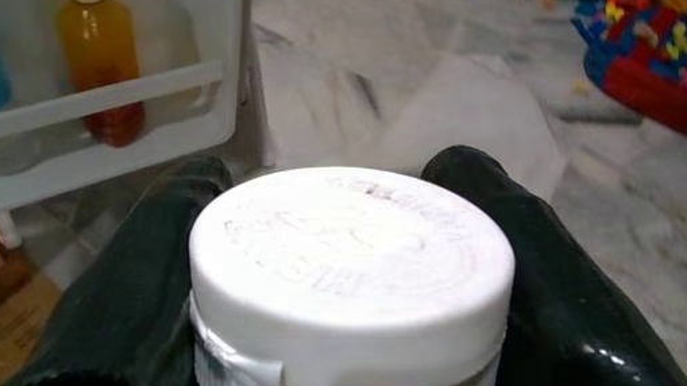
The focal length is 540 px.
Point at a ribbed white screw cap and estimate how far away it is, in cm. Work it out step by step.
Pixel: (352, 266)
Opposite edges: (190, 317), (506, 317)
Span in the image = 506 - 190 = 316 px
Real span ≈ 3.4 cm
Distance from the camera = focal length · real span / span in the image = 540 · 3.4 / 316 = 5.8 cm
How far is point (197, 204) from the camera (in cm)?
7.2
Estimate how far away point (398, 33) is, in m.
1.16
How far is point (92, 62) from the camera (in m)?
0.47
